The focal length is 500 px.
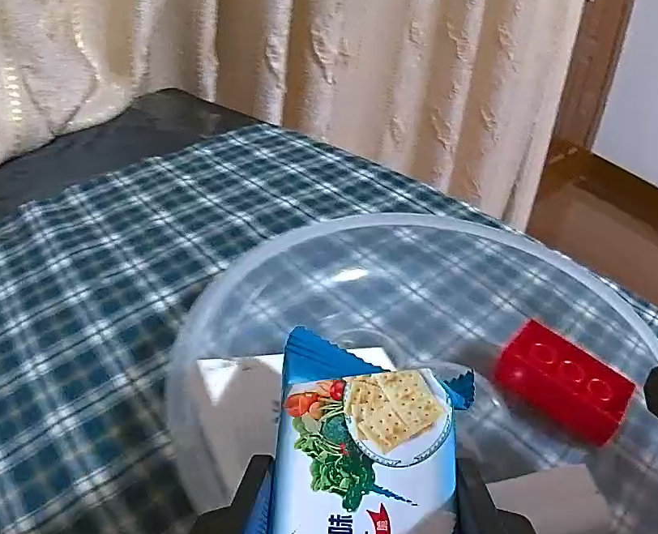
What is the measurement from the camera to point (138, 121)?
470 millimetres

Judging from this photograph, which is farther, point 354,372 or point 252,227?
point 252,227

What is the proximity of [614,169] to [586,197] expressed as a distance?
23.4 cm

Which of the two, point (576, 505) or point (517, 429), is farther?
point (517, 429)

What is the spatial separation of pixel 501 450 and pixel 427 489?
0.362 feet

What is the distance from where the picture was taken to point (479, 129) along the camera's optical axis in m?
1.08

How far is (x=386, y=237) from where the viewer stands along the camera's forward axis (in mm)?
278

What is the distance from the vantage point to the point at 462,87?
922mm

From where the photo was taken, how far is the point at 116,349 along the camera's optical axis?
0.731 ft

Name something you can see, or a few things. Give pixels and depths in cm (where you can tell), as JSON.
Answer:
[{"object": "white block", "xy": [546, 496], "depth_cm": 14.0}, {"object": "blue soda biscuit packet", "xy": [368, 520], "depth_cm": 9.3}, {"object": "white box", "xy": [238, 390], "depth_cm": 15.4}, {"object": "clear plastic bowl", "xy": [279, 269]}, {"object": "red toy brick", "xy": [562, 382], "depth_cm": 19.7}]

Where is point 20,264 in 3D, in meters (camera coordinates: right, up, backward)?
(-0.195, 0.008, -0.275)

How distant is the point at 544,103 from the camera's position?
115.7 cm

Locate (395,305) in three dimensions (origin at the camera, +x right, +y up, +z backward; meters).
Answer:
(0.035, -0.020, -0.263)

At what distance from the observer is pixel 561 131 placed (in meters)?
1.82

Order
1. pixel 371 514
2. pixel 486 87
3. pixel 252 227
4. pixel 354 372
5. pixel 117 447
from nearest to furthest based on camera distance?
pixel 371 514
pixel 354 372
pixel 117 447
pixel 252 227
pixel 486 87

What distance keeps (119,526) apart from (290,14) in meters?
0.60

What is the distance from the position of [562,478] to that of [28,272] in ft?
0.98

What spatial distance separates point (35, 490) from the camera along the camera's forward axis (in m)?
0.16
